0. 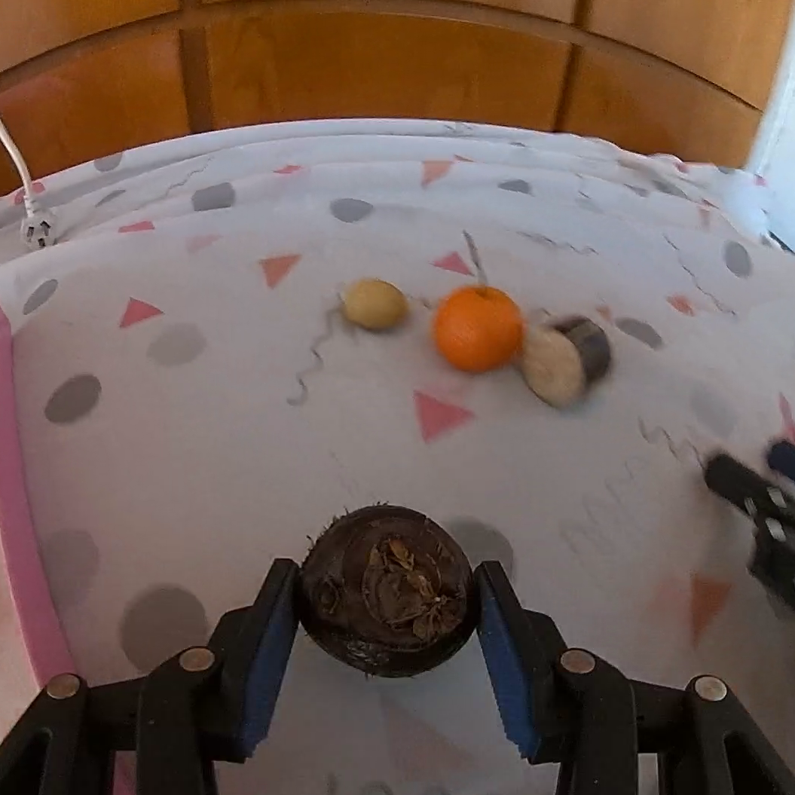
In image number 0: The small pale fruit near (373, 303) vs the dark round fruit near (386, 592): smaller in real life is the small pale fruit.
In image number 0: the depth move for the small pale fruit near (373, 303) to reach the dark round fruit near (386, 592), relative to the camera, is closer
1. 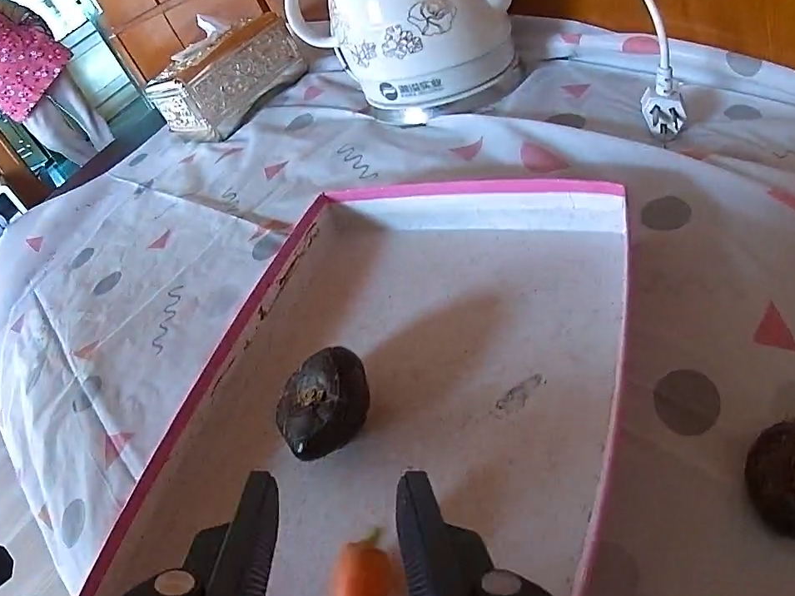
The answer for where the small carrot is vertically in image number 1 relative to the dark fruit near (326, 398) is down.
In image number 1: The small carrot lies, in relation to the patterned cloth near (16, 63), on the right side of it in the image.
